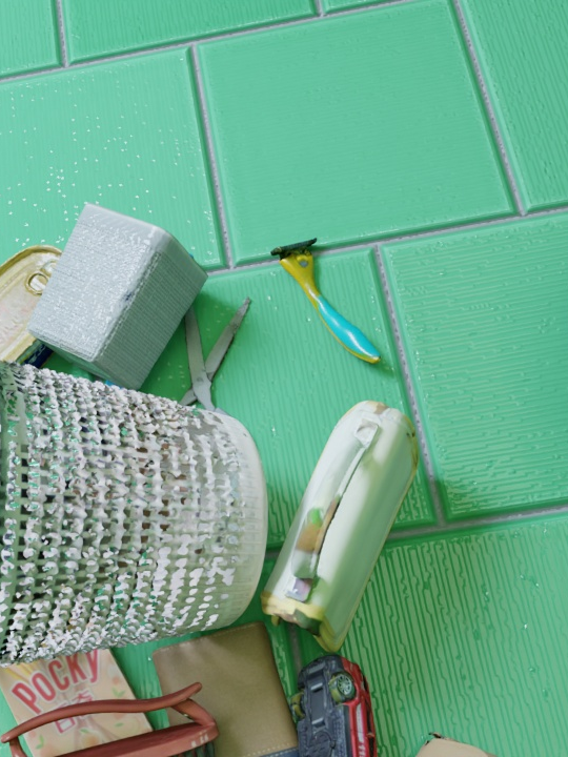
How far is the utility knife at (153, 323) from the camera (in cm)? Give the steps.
Edge pixels: (183, 246), (102, 380)
Actual size parallel to the image plane ≈ 13.1 cm
Size in the image = √((183 - 102)² + (380 - 246)²) = 157 px
Focal length ≈ 970 px
Distance from the camera = focal length × actual size / size in the image = 970 × 13.1 / 157 = 80.9 cm
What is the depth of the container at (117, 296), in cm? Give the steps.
Edge pixels: (153, 225), (82, 368)
Actual size parallel to the image plane ≈ 12.8 cm
Size in the image = √((153 - 82)² + (368 - 225)²) = 160 px
Distance from the camera = focal length × actual size / size in the image = 970 × 12.8 / 160 = 77.6 cm
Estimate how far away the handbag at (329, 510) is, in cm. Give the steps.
Edge pixels: (392, 407), (299, 625)
Actual size parallel to the image plane ≈ 16.1 cm
Size in the image = √((392 - 299)² + (625 - 407)²) = 237 px
Distance from the camera = focal length × actual size / size in the image = 970 × 16.1 / 237 = 65.9 cm
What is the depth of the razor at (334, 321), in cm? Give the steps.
Edge pixels: (291, 243), (379, 360)
Actual size parallel to the image plane ≈ 12.1 cm
Size in the image = √((379 - 291)² + (360 - 243)²) = 146 px
Distance from the camera = focal length × actual size / size in the image = 970 × 12.1 / 146 = 80.4 cm
